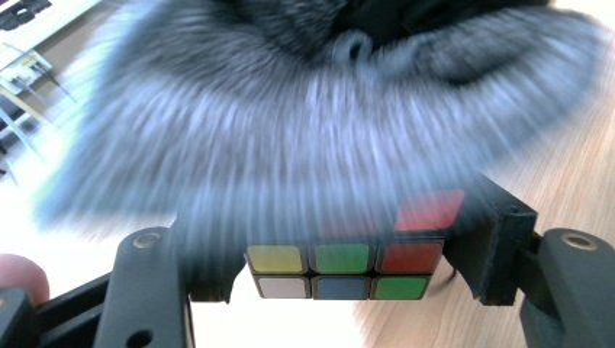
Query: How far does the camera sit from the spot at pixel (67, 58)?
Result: 49.1 inches
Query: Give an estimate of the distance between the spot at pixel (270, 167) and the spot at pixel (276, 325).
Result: 5.5 inches
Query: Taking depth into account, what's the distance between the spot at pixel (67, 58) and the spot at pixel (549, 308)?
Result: 64.1 inches
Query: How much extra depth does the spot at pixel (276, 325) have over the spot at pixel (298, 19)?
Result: 3.4 inches
